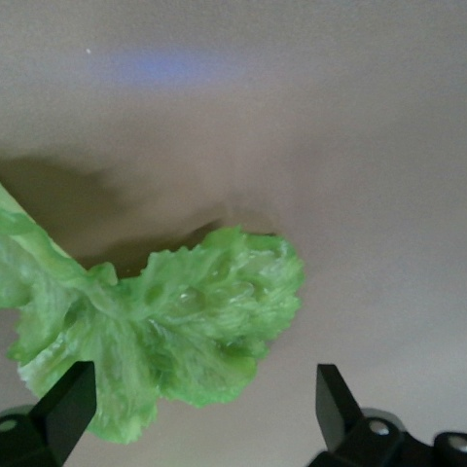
Give the fingertip-relative position of the lettuce leaf located at (180, 331), gripper frame.
left 0.5 inches; up 0.7 inches; forward 0.1 inches
